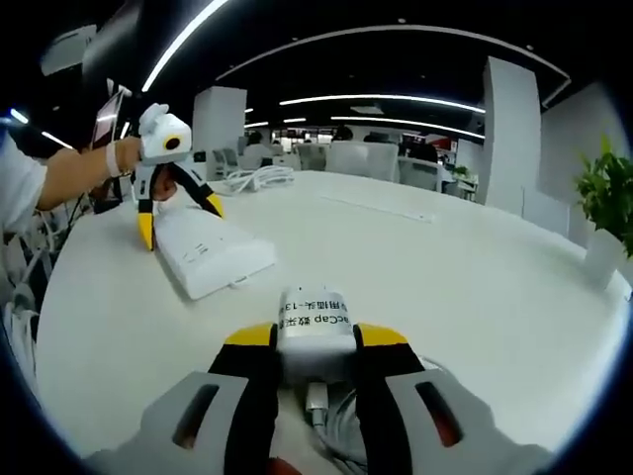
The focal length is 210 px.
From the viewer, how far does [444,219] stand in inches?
15.95

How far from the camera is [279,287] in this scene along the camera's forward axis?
170 mm

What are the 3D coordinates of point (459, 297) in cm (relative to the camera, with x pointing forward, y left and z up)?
(15.9, -13.6, -5.9)

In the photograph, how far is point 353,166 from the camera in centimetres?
121.3

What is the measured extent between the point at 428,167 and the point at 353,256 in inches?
64.30

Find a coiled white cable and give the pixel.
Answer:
(257, 178)

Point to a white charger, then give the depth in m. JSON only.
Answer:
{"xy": [315, 318], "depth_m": 0.094}

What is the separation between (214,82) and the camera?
3522mm

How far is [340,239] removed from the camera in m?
0.270

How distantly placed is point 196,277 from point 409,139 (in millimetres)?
5517

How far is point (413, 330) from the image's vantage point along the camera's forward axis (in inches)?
5.03

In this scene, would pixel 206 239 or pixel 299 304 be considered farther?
pixel 206 239

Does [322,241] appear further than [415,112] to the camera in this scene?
No

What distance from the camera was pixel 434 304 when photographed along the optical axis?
0.153m

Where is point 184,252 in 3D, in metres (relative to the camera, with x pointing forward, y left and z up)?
(0.159, 0.117, -0.015)

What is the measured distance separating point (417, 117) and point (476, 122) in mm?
1602

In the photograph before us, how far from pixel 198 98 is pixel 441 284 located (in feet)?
18.613

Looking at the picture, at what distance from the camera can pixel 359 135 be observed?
188.59 inches

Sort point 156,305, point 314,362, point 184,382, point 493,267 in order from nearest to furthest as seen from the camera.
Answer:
1. point 184,382
2. point 314,362
3. point 156,305
4. point 493,267
